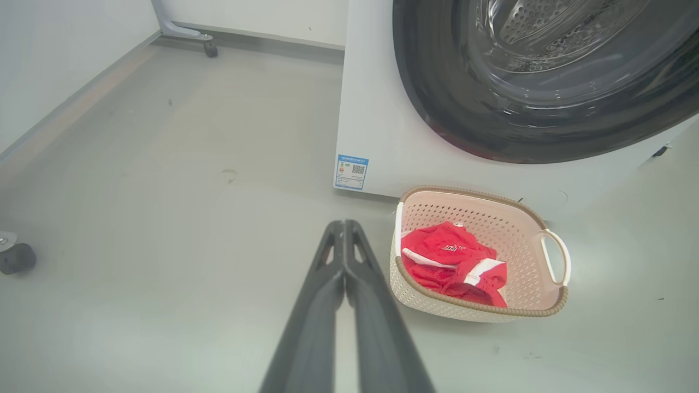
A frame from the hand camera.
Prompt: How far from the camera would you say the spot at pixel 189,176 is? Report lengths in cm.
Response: Looking through the camera, the spot at pixel 189,176 is about 70.6 centimeters away.

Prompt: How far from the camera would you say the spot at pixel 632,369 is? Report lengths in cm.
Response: Looking through the camera, the spot at pixel 632,369 is about 52.1 centimeters away.

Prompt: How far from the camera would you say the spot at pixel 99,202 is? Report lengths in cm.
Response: Looking through the camera, the spot at pixel 99,202 is about 63.1 centimeters away.

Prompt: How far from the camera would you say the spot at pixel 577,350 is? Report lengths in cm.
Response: Looking through the camera, the spot at pixel 577,350 is about 53.7 centimeters away.

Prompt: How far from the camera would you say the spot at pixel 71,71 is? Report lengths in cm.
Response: Looking through the camera, the spot at pixel 71,71 is about 73.1 centimeters away.

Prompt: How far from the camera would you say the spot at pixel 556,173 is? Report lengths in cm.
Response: Looking through the camera, the spot at pixel 556,173 is about 55.0 centimeters away.

